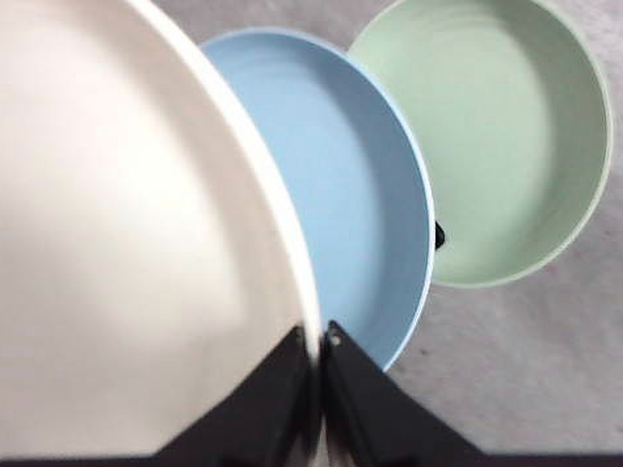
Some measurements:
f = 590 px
line length the cream plate seen at <59, 207> to the spot at <420, 67>: 13.0 in
camera range to the spot at <352, 123>: 12.3 in
Euclidean the spot at <403, 33>–the spot at <530, 182>: 5.6 in
